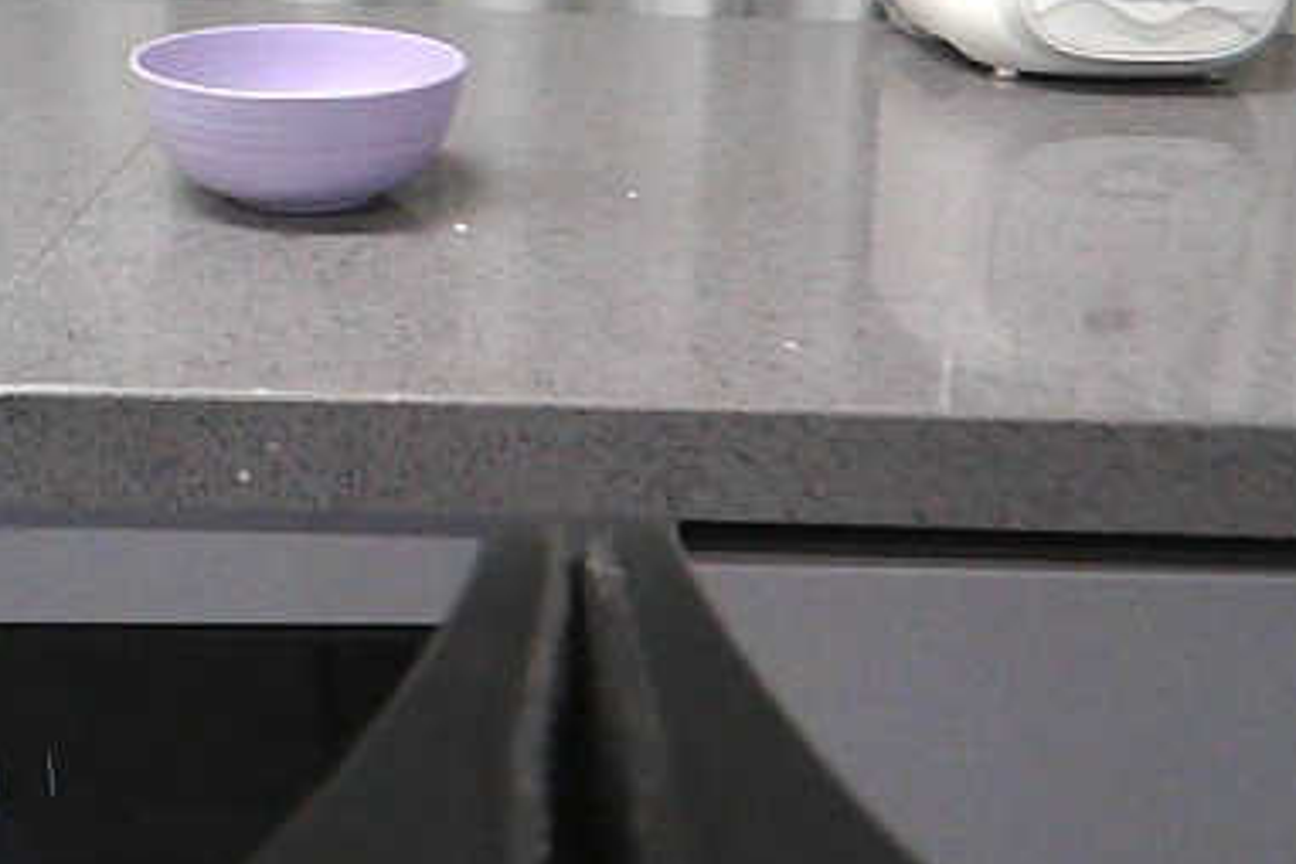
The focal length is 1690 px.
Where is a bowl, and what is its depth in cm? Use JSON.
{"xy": [287, 117], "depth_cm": 63.2}
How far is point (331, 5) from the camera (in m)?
1.122
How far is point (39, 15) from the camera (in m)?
1.050
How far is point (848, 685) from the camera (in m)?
0.564
